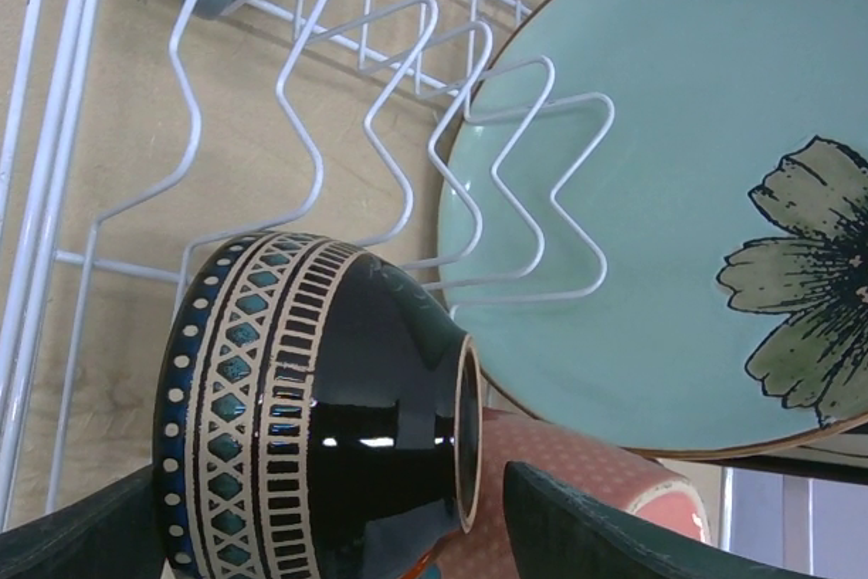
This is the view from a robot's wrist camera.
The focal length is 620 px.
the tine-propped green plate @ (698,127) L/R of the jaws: right
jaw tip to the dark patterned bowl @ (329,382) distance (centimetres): 3.6
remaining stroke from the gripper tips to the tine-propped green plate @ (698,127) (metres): 0.125
